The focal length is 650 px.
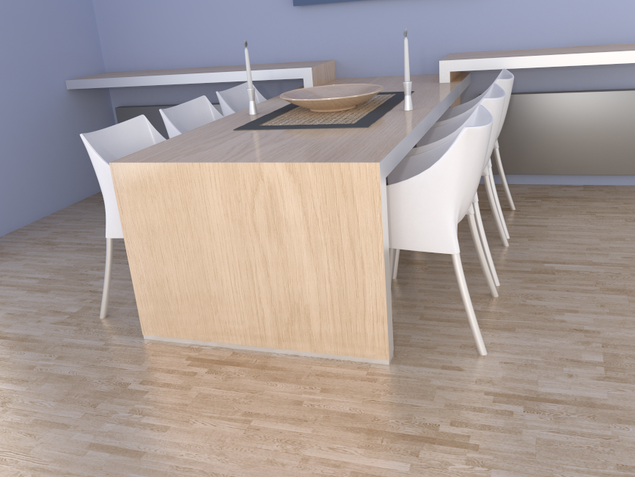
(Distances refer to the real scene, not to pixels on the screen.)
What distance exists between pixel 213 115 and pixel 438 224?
67.0 inches

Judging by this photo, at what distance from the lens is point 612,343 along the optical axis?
7.45 feet

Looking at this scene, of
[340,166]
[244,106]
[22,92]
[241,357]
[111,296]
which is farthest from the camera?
[22,92]

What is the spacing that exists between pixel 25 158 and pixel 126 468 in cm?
297

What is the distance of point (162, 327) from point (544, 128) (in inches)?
104

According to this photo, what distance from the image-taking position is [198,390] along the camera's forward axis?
7.21ft

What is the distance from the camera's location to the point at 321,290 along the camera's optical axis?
2.24 metres

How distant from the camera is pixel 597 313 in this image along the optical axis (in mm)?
2482

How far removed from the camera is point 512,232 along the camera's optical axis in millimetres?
3378

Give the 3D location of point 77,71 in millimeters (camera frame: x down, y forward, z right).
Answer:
(-1187, 4641, -1710)

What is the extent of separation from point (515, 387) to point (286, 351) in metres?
0.81

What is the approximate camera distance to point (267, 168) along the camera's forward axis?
84.5 inches

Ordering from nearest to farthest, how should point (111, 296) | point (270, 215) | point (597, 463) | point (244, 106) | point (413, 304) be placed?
point (597, 463), point (270, 215), point (413, 304), point (111, 296), point (244, 106)

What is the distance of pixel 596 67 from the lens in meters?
3.83

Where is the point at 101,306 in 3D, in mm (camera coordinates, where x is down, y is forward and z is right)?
(291, 2785, -926)

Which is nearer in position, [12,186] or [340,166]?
[340,166]

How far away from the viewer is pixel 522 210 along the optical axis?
370 centimetres

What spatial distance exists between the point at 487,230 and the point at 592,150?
1.02 metres

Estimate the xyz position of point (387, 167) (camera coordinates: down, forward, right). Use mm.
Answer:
(-230, 2112, 227)

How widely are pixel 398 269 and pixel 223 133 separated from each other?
102cm

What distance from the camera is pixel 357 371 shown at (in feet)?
7.32

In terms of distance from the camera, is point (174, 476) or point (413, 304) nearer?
point (174, 476)

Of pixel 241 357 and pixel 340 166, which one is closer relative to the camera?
pixel 340 166
